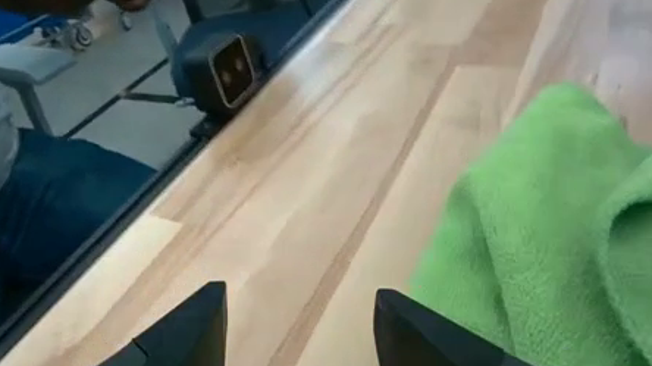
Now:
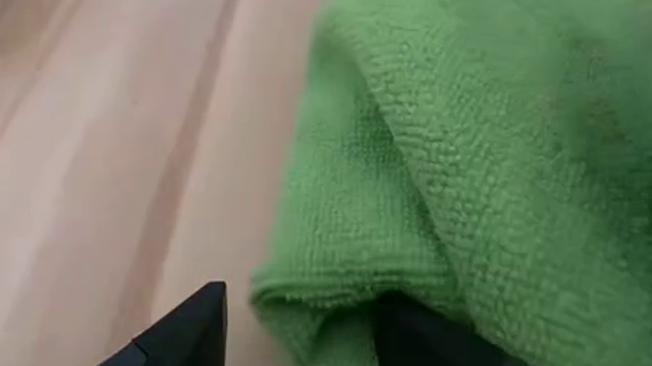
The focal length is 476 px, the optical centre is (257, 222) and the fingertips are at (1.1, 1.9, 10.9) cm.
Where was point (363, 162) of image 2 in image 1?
[470, 263]
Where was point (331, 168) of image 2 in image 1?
[449, 262]
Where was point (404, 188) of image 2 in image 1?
[491, 282]
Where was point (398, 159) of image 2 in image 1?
[491, 265]
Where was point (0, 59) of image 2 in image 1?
[245, 163]
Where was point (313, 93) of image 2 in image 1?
[447, 219]
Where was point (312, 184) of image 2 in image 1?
[436, 264]
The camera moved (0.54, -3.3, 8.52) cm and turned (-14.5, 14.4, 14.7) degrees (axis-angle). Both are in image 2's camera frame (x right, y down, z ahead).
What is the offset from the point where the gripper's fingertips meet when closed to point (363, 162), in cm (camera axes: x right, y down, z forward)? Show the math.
Same point in image 1: (470, 263)
Lens distortion: small
Corrected for the turn = (470, 263) rotated by (14.5, -14.4, -14.7) degrees = (330, 106)
Disparity in y = 106 - 162 = -56 px
Pixels from centre = 106 - 222 = -116 px
Depth = (focal length · move down - pixels from centre · move ahead) / disparity = (476 · (-3.3) - (-116) · 8.52) / (-56) = (-1570.8 - (-988.32)) / (-56) = -582.48 / (-56) = 10.4 cm
Right of the camera = (x - centre x) · depth / focal length = (363 - 257) · 10.4 / 476 = 2.3 cm
Down from the camera = (y - centre y) · depth / focal length = (162 - 222) · 10.4 / 476 = -1.3 cm
From the fingertips = (right, down, depth) - fingertips = (2.3, -1.3, 10.4) - (1.1, 1.9, 10.9) = (1.2, -3.2, -0.5) cm
Between the fingers? no
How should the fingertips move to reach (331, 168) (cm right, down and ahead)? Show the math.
Same point in image 1: (449, 262)
Lens distortion: small
Corrected for the turn = (449, 262) rotated by (14.5, -14.4, -14.7) degrees = (312, 109)
Disparity in y = 109 - 168 = -59 px
Pixels from centre = 109 - 222 = -113 px
Depth = (focal length · move down - pixels from centre · move ahead) / disparity = (476 · (-3.3) - (-113) · 8.52) / (-59) = (-1570.8 - (-962.76)) / (-59) = -608.04 / (-59) = 10.3 cm
Right of the camera = (x - centre x) · depth / focal length = (331 - 257) · 10.3 / 476 = 1.6 cm
Down from the camera = (y - centre y) · depth / focal length = (168 - 222) · 10.3 / 476 = -1.2 cm
From the fingertips = (right, down, depth) - fingertips = (1.6, -1.2, 10.3) - (1.1, 1.9, 10.9) = (0.5, -3.1, -0.6) cm
Between the fingers? no
